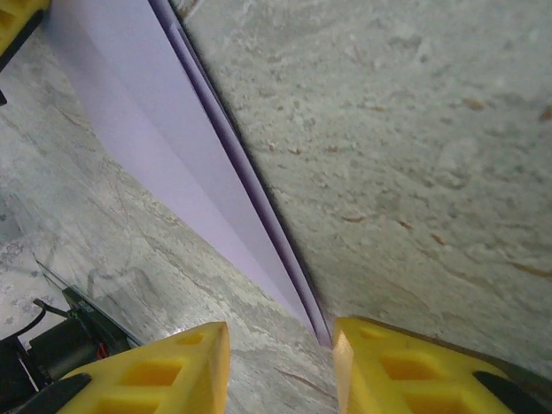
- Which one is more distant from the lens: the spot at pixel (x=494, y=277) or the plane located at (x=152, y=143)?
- The plane located at (x=152, y=143)
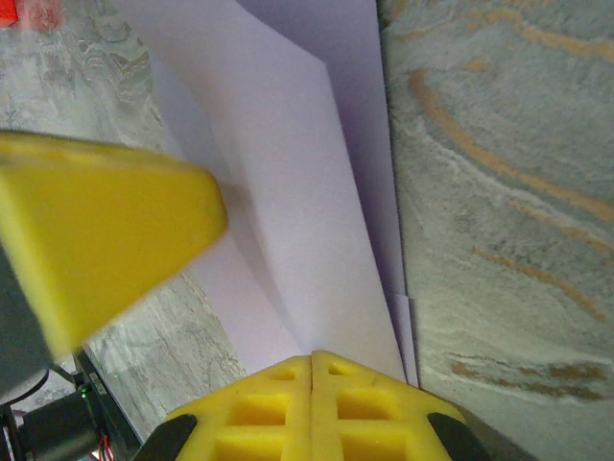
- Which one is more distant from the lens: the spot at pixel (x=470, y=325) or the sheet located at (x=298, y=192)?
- The sheet located at (x=298, y=192)
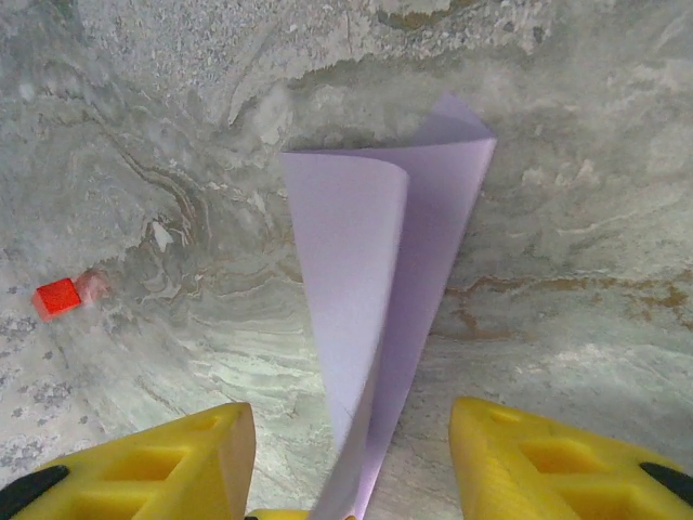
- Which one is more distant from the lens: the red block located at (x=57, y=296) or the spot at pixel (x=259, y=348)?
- The red block located at (x=57, y=296)
